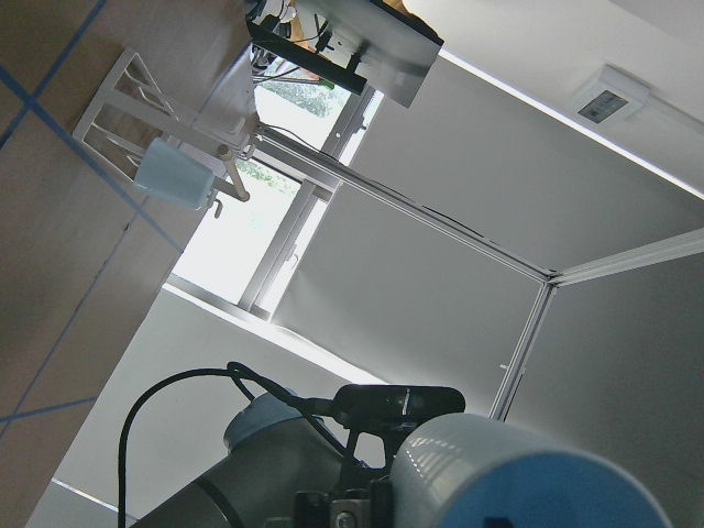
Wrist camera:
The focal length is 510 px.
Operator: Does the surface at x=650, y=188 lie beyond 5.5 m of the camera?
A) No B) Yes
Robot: A
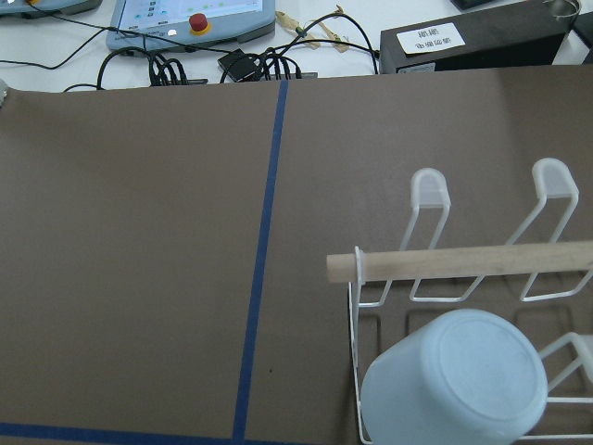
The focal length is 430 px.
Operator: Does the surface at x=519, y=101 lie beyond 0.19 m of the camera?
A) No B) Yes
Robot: B
